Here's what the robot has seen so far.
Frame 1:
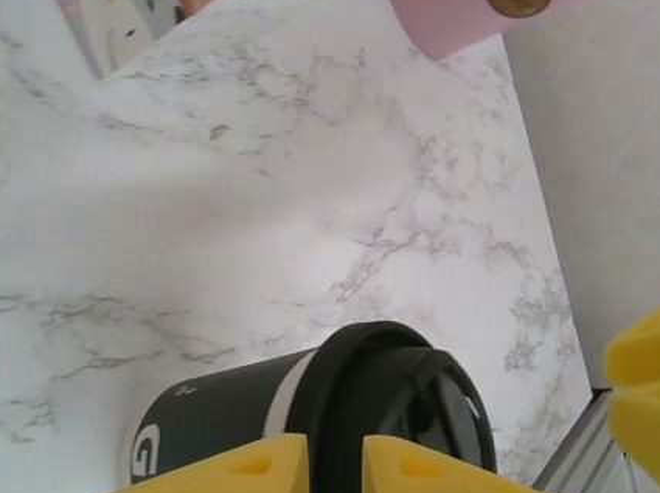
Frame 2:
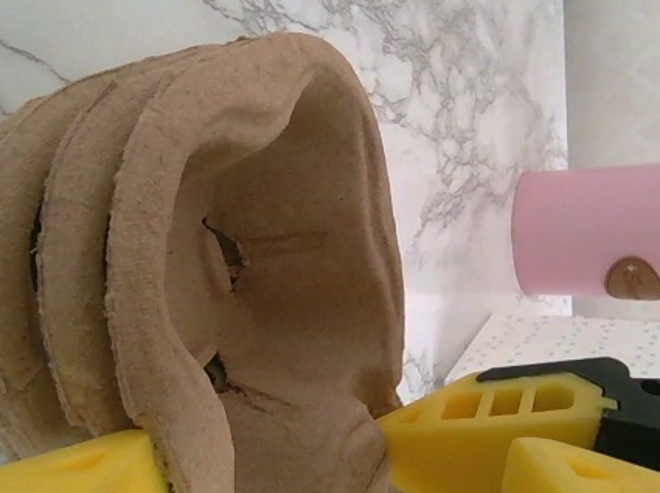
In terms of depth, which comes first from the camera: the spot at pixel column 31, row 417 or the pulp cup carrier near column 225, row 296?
spot at pixel column 31, row 417
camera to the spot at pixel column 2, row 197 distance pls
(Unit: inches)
3.5
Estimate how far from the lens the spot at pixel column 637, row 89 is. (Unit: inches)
26.4
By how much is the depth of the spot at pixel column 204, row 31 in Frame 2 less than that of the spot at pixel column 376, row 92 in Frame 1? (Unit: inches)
8.5
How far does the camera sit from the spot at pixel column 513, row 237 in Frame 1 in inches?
21.6
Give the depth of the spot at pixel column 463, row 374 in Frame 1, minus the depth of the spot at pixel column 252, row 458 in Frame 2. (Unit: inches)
2.1
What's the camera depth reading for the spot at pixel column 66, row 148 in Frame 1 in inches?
9.3
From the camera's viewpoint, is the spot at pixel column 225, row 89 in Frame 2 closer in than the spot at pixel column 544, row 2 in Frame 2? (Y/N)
Y
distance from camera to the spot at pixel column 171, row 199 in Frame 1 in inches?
10.6
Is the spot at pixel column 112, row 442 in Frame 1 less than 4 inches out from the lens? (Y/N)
N
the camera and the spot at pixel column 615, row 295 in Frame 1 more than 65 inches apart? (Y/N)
N
